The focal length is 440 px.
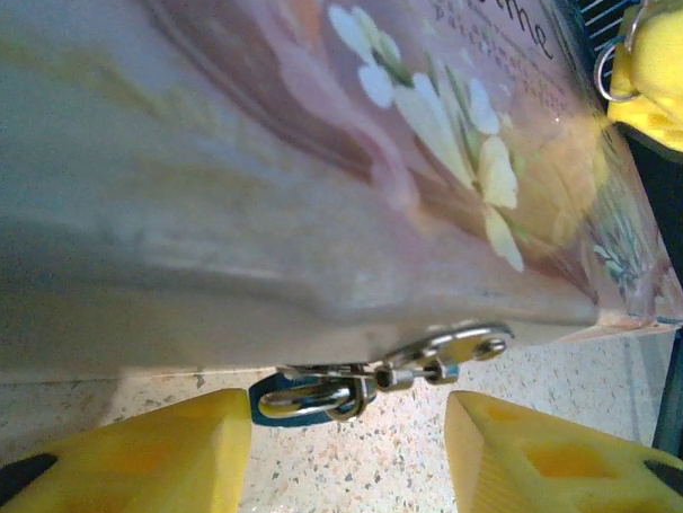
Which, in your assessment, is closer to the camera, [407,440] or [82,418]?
[82,418]

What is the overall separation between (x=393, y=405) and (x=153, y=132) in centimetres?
14.7

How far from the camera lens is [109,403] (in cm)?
9.5

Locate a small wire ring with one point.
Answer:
[612, 71]

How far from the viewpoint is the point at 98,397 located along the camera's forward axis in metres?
0.09

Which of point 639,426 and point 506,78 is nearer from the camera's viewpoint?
point 506,78

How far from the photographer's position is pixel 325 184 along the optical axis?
0.111 ft

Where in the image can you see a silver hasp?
(454, 347)

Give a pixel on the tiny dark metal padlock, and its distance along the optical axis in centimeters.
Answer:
[309,398], 7.0 centimeters

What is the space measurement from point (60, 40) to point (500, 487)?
2.80 inches

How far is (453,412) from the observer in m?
0.09

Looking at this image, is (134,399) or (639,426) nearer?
(134,399)

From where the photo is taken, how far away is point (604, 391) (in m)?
0.30

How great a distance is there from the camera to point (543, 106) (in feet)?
0.28

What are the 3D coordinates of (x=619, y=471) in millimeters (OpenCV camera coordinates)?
(38, 30, 60)

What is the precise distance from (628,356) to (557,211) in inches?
14.55

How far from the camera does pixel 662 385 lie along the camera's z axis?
0.41 metres

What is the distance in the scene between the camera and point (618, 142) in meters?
0.13

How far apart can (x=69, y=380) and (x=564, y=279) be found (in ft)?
0.31

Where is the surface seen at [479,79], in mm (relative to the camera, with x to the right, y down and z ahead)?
(21, -27, 65)
